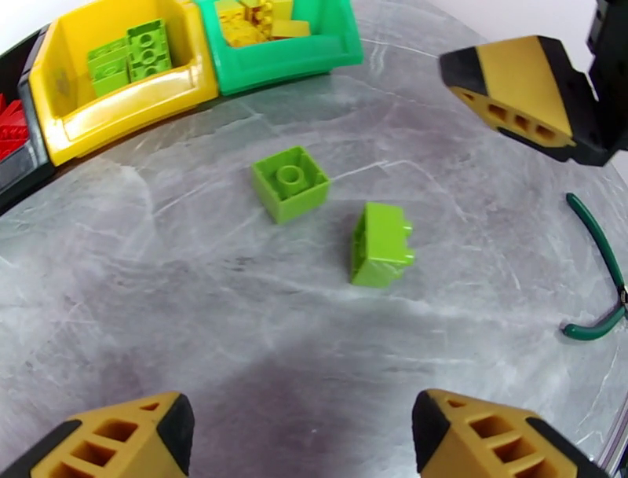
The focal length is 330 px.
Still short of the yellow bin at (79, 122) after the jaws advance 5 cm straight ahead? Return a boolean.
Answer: True
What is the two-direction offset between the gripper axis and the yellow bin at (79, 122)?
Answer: The in-plane displacement from the gripper axis to the yellow bin at (79, 122) amounts to 0.141 m to the left and 0.081 m up.
